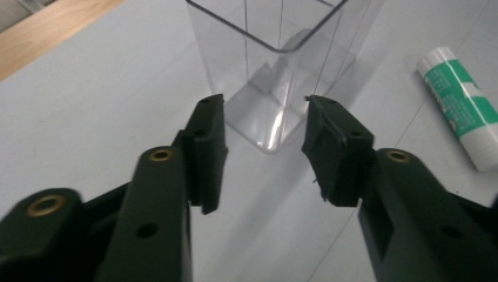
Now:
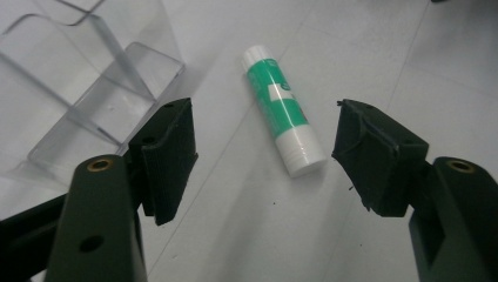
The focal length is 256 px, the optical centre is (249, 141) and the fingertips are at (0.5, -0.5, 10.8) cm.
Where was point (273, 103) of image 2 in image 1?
[465, 100]
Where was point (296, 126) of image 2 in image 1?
[490, 123]
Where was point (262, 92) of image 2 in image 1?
[452, 88]
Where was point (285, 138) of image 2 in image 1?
[476, 134]
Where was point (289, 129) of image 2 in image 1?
[482, 126]
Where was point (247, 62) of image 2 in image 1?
[432, 61]
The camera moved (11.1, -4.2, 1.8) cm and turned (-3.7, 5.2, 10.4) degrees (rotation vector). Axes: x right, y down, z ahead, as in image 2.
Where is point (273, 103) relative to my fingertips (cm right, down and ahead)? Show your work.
Same point in image 1: (465, 100)
Lens distortion: small
With the camera's turn undone = (465, 100) rotated by (3.7, -5.2, -10.4) degrees = (420, 52)
Shift in x = 420 - 273 = 147 px
Pixels from centre = 420 - 249 = 171 px
Depth = (focal length * move right - pixels from centre * move ahead) / shift = (256 * 11.1 - 171 * 1.8) / 147 = (2841.6 - 307.8) / 147 = 2533.8 / 147 = 17.2 cm
Right of the camera = (x - centre x) * depth / focal length = (273 - 249) * 17.2 / 256 = 1.6 cm
Down from the camera = (y - centre y) * depth / focal length = (103 - 141) * 17.2 / 256 = -2.6 cm
From the fingertips = (right, down, depth) - fingertips = (1.6, -2.6, 17.2) - (0.5, -0.5, 10.8) = (1.1, -2.1, 6.4) cm
Would closing now pinch that exact spot? no
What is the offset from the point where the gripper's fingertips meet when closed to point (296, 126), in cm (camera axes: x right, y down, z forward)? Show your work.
Same point in image 1: (490, 123)
Lens distortion: small
With the camera's turn undone = (490, 123) rotated by (3.7, -5.2, -10.4) degrees = (444, 70)
Shift in x = 444 - 296 = 148 px
Pixels from centre = 444 - 249 = 195 px
Depth = (focal length * move right - pixels from centre * move ahead) / shift = (256 * 11.1 - 195 * 1.8) / 148 = (2841.6 - 351) / 148 = 2490.6 / 148 = 16.8 cm
Right of the camera = (x - centre x) * depth / focal length = (296 - 249) * 16.8 / 256 = 3.1 cm
Down from the camera = (y - centre y) * depth / focal length = (126 - 141) * 16.8 / 256 = -1.0 cm
From the fingertips = (right, down, depth) - fingertips = (3.1, -1.0, 16.8) - (0.5, -0.5, 10.8) = (2.6, -0.5, 6.0) cm
Would closing now pinch that exact spot? no
